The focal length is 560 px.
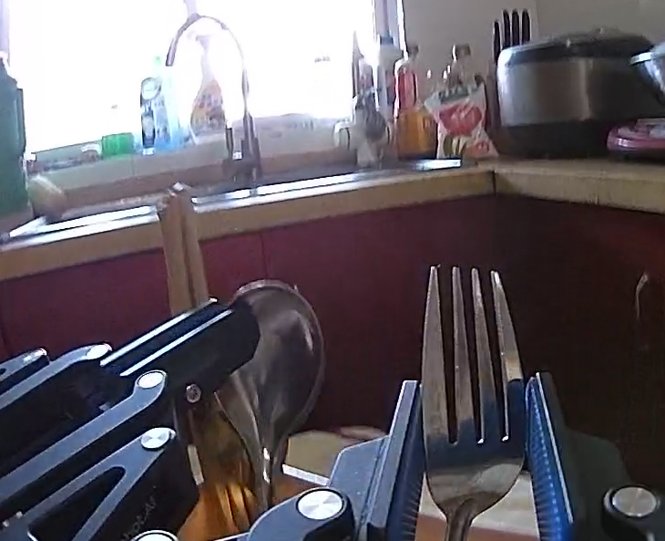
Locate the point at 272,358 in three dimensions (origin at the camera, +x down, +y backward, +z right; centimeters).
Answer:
(2.9, -18.6, -2.1)

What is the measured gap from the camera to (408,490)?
91 mm

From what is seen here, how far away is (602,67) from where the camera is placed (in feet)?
2.76

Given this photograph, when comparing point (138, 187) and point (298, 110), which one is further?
point (298, 110)

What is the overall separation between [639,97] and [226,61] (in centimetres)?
94.9

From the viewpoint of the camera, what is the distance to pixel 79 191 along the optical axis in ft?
3.98

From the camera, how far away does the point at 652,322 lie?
0.59 m

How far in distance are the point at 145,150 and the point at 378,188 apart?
0.70 m

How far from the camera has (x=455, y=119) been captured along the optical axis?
112.8cm

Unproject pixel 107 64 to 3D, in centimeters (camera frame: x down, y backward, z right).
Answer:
(-51.2, -129.9, -60.9)

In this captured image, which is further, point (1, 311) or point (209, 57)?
point (209, 57)

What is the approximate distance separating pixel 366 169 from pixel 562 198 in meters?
0.61

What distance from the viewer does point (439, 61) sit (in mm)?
1235

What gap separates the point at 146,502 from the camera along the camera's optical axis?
102 millimetres

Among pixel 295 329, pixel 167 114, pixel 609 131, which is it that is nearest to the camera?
pixel 295 329

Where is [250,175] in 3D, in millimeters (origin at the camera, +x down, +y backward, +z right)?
(-203, -1208, -185)

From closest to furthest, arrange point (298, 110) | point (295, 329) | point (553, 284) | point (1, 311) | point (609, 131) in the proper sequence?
point (295, 329) → point (1, 311) → point (553, 284) → point (609, 131) → point (298, 110)

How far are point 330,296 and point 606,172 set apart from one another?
426mm

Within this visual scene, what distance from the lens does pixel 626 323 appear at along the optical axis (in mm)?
641

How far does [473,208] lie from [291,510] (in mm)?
837

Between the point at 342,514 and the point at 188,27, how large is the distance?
1.11 meters

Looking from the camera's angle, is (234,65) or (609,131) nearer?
(609,131)

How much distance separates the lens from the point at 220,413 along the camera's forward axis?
0.600 feet
